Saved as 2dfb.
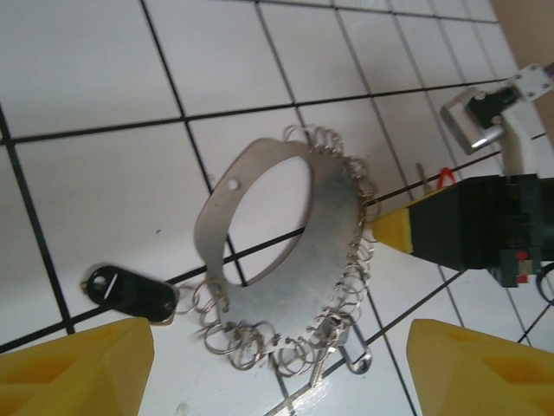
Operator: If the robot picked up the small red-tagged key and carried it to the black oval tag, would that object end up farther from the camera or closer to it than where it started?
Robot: Closer
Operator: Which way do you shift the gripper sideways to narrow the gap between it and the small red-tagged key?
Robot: Right
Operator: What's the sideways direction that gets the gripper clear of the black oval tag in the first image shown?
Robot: Right
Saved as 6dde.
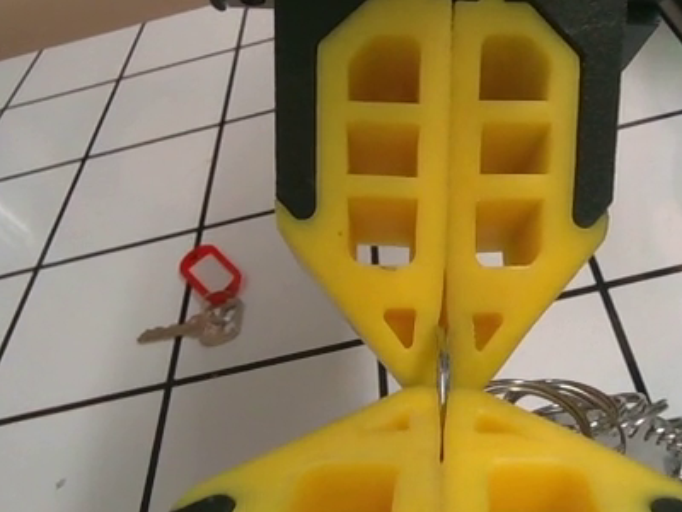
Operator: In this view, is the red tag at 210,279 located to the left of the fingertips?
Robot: Yes
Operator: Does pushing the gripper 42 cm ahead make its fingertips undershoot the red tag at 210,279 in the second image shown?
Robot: No
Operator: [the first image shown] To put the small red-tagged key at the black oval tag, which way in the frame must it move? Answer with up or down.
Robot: Down
